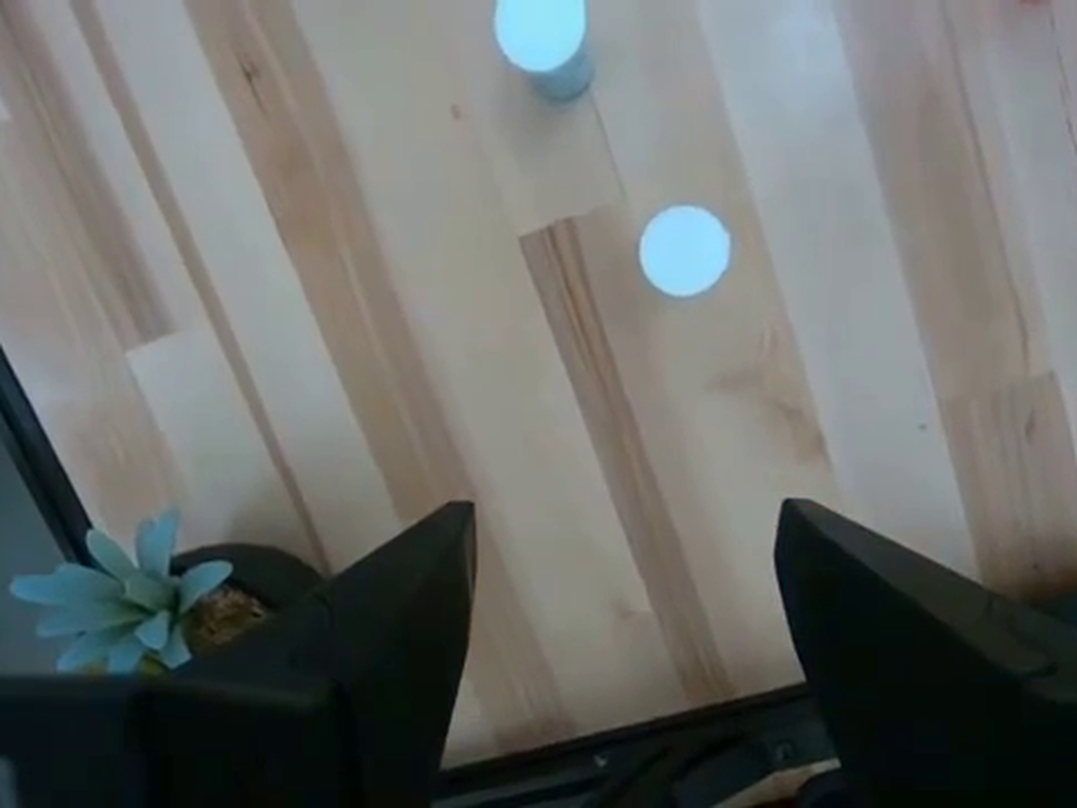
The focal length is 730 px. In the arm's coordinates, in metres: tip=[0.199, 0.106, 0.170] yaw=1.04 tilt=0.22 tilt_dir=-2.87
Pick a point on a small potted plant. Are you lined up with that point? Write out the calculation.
Small potted plant: at (137, 589)
Going straight down, the gripper lands at: (670, 368)
Offset right in the image ≈ -0.172 m
Offset up in the image ≈ -0.066 m
Image right, in the arm's axes = (cos(yaw), sin(yaw)) = (cos(1.04), sin(1.04)) = (0.506, 0.862)
Image up, in the arm's axes = (-sin(yaw), cos(yaw)) = (-0.862, 0.506)
Move = offset right × image right + offset up × image up = -0.172 × (0.506, 0.862) + (-0.066) × (-0.862, 0.506) = (-0.030, -0.182) m
Goal = tip + move = (0.199, 0.106) + (-0.030, -0.182) = (0.169, -0.076) m
Length of the move = √((-0.030)² + (-0.182)²) = 0.184 m
Lined up (within 0.02 m)? 0.184 ≥ 0.02, so no
